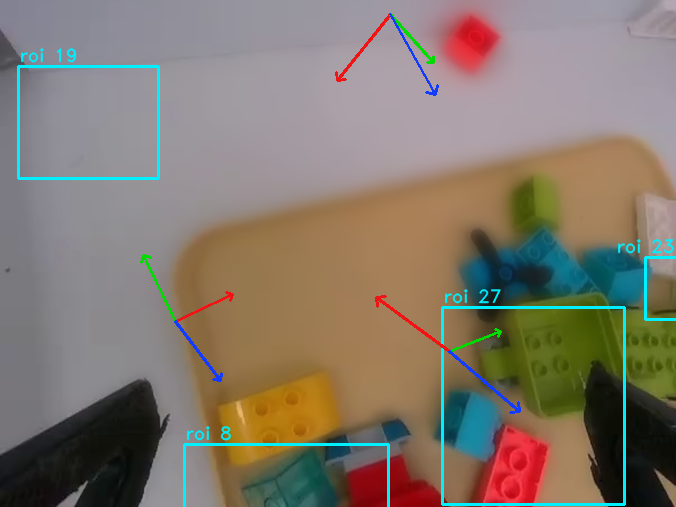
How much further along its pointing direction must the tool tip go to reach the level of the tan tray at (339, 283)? About 171 mm along the axis.
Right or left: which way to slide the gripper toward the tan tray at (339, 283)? Pretty sure it's left.
